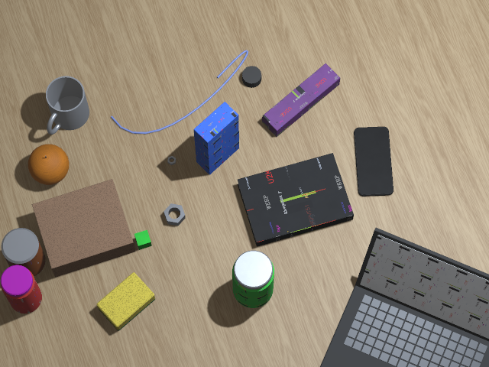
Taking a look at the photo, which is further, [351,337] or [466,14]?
[466,14]

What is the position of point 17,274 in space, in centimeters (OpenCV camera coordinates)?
(-43.9, 17.6, 280.5)

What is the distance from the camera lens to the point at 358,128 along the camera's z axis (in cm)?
304.7

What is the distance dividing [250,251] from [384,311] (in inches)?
12.30

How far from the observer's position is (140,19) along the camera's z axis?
3141mm

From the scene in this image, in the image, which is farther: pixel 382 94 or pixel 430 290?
pixel 382 94

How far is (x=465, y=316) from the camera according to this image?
2.859 metres

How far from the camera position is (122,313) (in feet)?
9.461

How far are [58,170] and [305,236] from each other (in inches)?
20.51

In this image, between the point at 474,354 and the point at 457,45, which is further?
the point at 457,45

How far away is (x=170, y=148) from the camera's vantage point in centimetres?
304.0

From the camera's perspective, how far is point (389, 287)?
2887 mm

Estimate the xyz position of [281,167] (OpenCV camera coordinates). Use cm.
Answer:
(7.6, -3.2, 299.3)

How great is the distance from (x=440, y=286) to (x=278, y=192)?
392 millimetres

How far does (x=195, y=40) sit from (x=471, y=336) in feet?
2.827

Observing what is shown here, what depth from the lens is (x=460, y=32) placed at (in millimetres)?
3131

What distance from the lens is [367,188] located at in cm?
300.1
